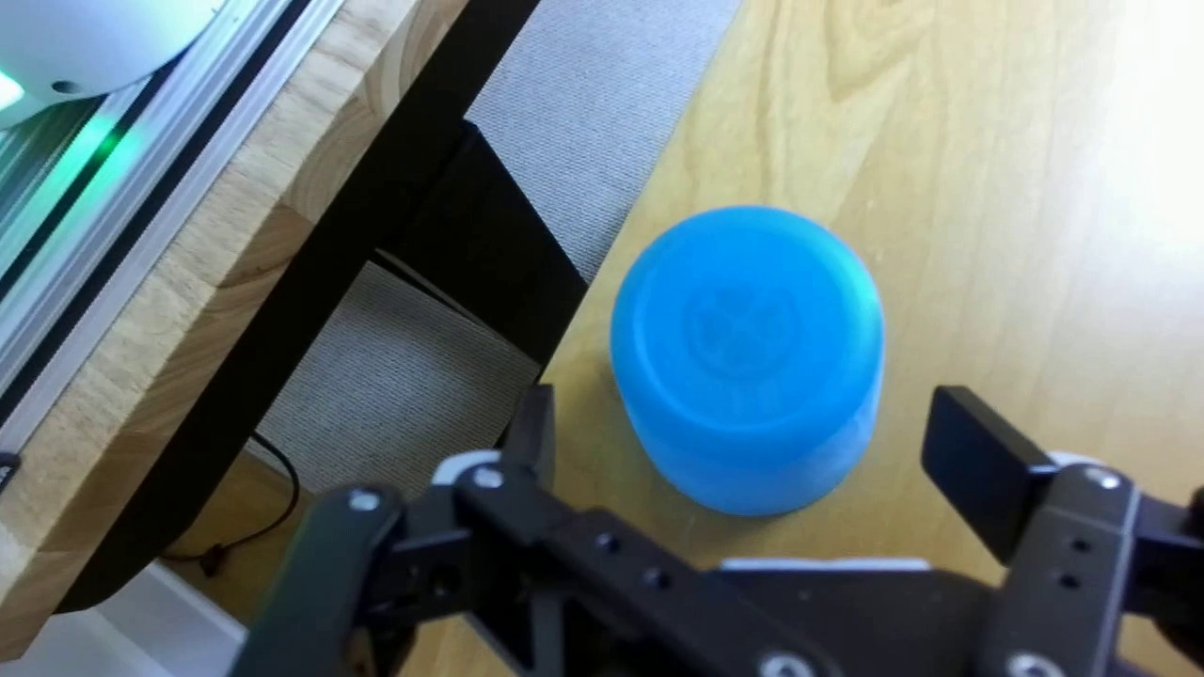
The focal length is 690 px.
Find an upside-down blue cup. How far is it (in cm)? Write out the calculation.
Position in the image: (749, 347)
Opposite edges: (609, 361), (883, 361)
Apparent size = 883 − 609 = 274 px
Real size ≈ 5.5 cm
Depth = focal length × real size ÷ apparent size = 690 × 5.5 ÷ 274 = 13.9 cm
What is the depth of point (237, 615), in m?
1.084
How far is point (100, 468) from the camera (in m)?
0.306
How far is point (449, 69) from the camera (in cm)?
37.6
